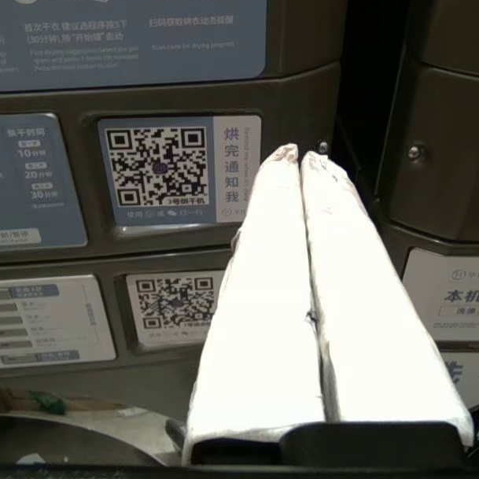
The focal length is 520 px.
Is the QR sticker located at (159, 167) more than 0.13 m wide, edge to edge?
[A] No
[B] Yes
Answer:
A
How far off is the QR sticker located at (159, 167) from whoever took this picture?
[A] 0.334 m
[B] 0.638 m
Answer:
A
